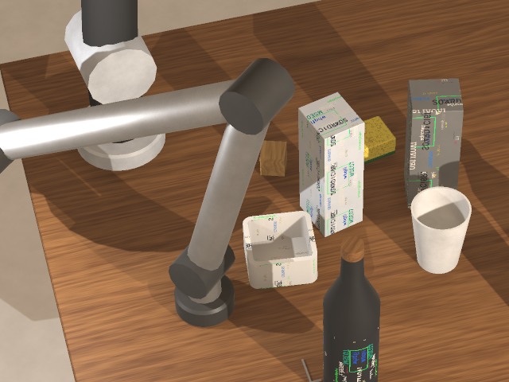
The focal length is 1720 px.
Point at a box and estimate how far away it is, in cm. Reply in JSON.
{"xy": [433, 135], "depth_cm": 253.1}
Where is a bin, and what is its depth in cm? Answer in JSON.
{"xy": [280, 250], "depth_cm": 259.0}
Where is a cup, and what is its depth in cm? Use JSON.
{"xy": [440, 228], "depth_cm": 257.0}
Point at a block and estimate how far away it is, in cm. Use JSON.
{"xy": [273, 158], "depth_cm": 267.3}
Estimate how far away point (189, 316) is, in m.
2.48
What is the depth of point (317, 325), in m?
2.49
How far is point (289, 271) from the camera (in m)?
2.52
